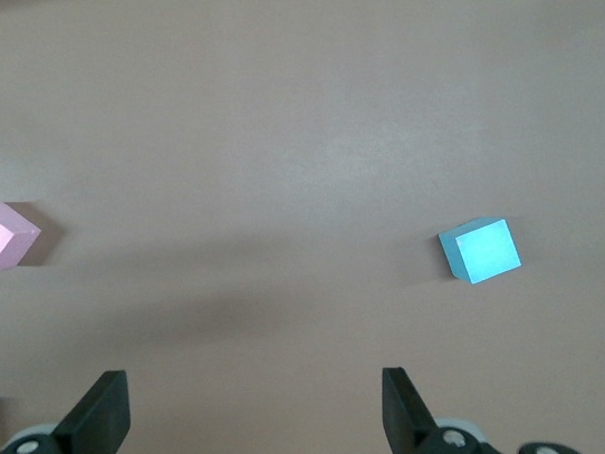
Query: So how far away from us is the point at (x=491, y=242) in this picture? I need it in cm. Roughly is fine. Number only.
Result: 50
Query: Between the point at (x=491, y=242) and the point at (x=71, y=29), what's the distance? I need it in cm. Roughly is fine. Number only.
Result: 58
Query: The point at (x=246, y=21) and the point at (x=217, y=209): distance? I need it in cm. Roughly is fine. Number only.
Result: 24
